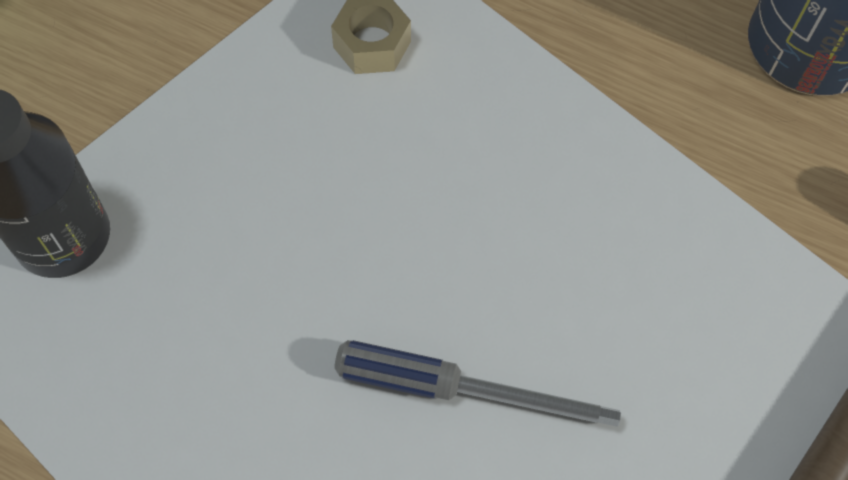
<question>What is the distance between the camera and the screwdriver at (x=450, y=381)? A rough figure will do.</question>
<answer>20 inches</answer>
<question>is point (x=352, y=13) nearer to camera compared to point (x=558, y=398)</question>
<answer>No</answer>
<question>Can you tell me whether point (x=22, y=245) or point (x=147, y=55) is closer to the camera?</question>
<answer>Point (x=22, y=245)</answer>
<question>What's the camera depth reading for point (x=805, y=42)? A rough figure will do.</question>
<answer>22 inches</answer>
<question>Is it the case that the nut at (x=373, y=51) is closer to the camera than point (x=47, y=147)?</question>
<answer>No</answer>
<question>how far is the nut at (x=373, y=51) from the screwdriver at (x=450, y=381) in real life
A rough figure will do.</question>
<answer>8 inches</answer>
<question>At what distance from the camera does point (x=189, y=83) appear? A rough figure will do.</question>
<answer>24 inches</answer>
